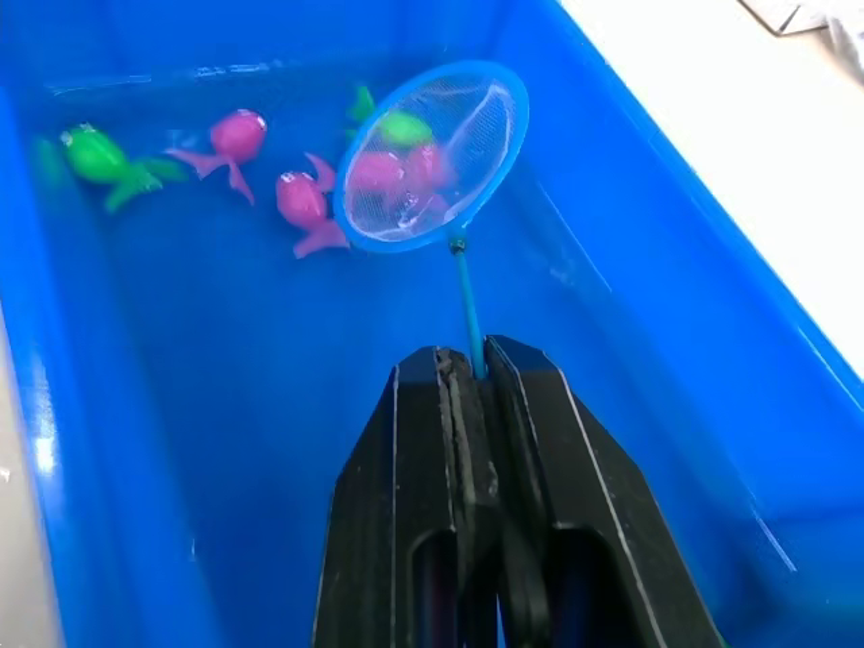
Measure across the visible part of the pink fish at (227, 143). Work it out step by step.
Actual size ≈ 2.7 cm
Edge pixels: (214, 169), (245, 109)
Apparent size = √((245 − 214)² + (169 − 109)²) = 68 px
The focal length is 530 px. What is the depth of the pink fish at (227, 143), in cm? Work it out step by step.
Distance = focal length × actual size ÷ apparent size = 530 × 2.7 ÷ 68 = 21.0 cm
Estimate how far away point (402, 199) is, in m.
0.18
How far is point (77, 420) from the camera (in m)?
0.11
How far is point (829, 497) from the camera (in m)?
0.16
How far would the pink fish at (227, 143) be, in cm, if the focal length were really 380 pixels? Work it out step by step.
Distance = focal length × actual size ÷ apparent size = 380 × 2.7 ÷ 68 = 15.1 cm
